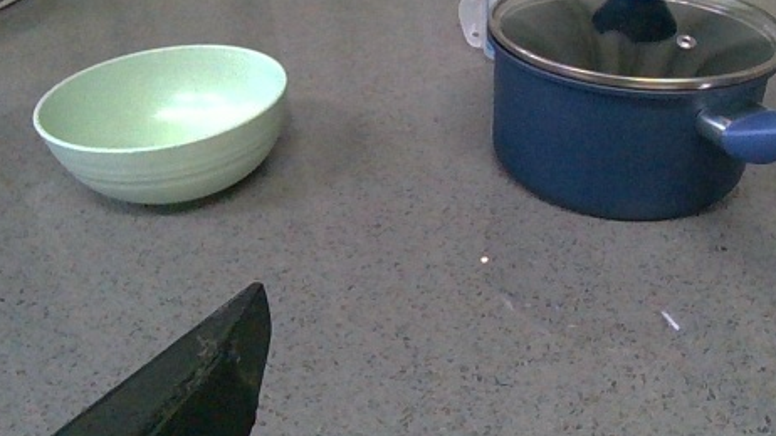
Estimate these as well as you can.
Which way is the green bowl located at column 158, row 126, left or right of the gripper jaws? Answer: Left, that's it.
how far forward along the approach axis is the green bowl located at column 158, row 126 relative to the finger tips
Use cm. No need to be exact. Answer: About 31 centimeters, forward only.
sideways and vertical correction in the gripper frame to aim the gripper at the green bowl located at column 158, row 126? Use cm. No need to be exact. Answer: You'd move 22 centimeters to the left and 13 centimeters down.
